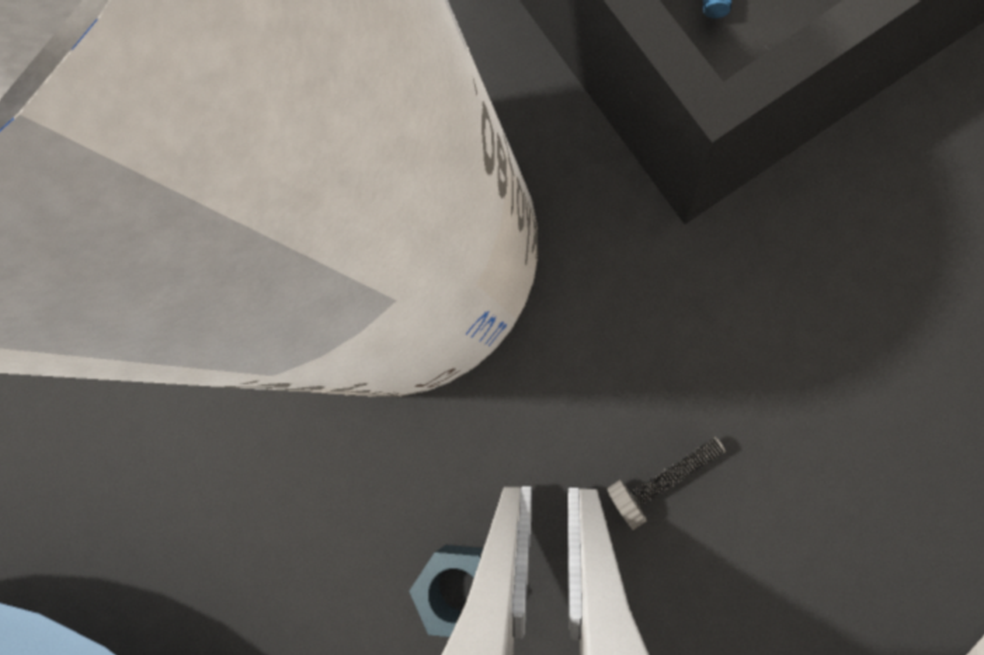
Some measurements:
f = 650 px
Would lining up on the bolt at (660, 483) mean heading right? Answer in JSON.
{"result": true}
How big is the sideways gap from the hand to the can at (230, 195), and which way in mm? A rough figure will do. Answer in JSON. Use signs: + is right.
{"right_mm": -21}
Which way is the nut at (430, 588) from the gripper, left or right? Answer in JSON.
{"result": "left"}
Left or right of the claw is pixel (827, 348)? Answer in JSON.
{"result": "right"}
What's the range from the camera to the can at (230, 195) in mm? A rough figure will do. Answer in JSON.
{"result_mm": 44}
